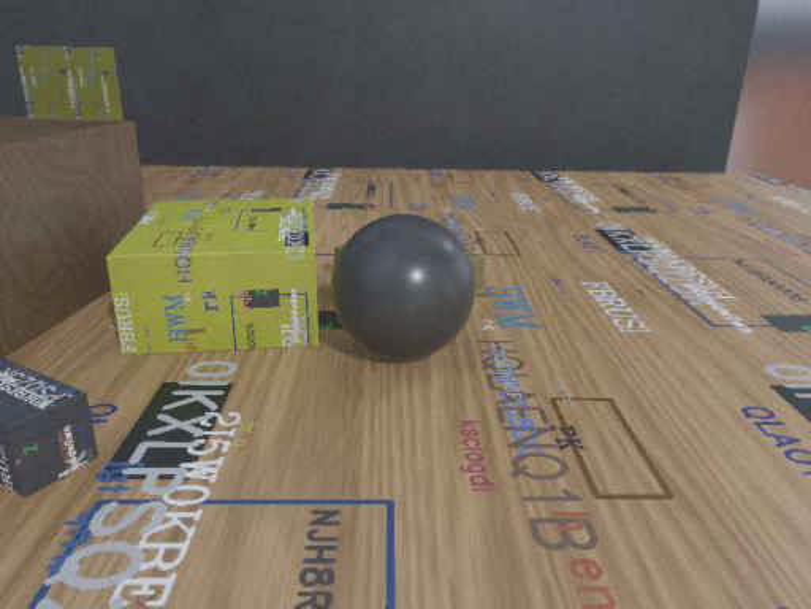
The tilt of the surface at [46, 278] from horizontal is 90°.
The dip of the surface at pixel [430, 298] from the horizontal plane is 78°.
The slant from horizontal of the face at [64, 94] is 90°.
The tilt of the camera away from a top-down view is 68°.
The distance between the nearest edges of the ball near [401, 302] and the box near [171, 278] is 0.8cm.
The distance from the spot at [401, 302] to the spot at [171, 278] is 10.8cm.
